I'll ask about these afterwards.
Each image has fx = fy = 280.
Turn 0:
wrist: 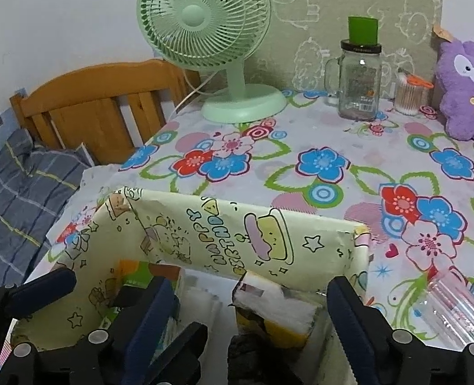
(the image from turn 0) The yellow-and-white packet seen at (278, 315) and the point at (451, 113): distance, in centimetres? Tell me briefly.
My estimate is 49.2 cm.
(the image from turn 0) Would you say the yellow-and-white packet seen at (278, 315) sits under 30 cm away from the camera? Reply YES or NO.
YES
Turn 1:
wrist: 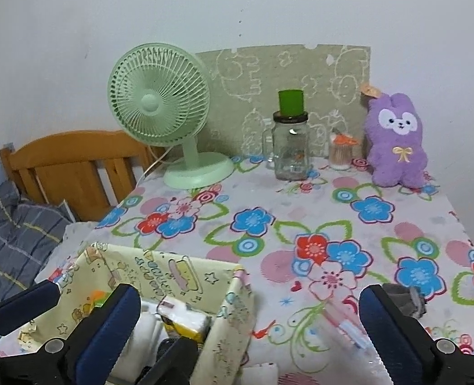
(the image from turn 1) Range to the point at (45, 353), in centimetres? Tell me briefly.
Approximately 6.0 cm.
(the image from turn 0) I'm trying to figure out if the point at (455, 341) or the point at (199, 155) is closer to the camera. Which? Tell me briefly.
Should be the point at (455, 341).
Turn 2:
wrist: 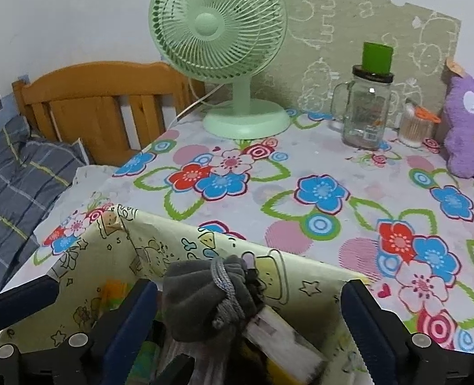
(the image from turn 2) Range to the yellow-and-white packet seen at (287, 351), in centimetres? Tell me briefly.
Roughly 13.0 cm from the viewpoint.
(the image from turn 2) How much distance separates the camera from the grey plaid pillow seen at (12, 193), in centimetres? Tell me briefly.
Maybe 69.9 cm.
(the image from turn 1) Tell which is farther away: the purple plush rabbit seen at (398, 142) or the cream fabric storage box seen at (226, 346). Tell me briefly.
I think the purple plush rabbit.
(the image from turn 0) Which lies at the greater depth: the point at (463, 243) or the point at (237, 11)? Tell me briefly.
The point at (237, 11) is the farther one.
